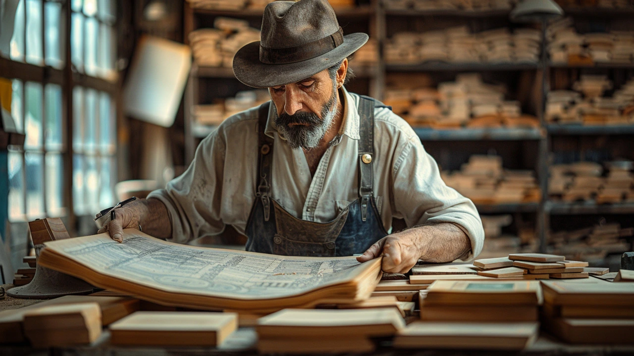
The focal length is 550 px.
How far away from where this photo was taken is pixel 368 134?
2.22m

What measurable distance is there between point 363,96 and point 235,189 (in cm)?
67

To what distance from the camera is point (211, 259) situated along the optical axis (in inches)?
60.4

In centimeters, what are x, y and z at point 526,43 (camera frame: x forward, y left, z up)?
(478, -183, 117)

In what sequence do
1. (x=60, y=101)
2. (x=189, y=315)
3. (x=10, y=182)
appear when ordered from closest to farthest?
(x=189, y=315) < (x=10, y=182) < (x=60, y=101)

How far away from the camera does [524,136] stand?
4770 millimetres

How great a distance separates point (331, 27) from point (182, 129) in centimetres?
396

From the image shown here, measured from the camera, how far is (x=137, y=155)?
5.52 m

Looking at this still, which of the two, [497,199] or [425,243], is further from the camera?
[497,199]

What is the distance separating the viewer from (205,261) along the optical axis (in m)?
1.50

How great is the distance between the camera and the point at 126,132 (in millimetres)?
5379

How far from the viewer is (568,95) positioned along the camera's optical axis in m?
4.82

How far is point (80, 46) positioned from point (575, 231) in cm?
466

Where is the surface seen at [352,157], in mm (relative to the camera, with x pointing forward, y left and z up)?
(2215, -143, 83)

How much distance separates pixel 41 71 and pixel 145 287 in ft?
10.8

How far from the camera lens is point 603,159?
5.27 meters

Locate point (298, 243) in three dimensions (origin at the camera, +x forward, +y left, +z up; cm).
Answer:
(218, 7, -26)

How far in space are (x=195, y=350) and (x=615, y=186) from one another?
4.82 metres

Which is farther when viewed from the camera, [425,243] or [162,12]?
[162,12]

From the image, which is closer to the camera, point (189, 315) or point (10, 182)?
point (189, 315)

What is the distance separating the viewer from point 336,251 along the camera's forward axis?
2156 mm

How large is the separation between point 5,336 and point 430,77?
466cm

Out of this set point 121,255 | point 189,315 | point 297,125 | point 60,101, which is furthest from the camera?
point 60,101
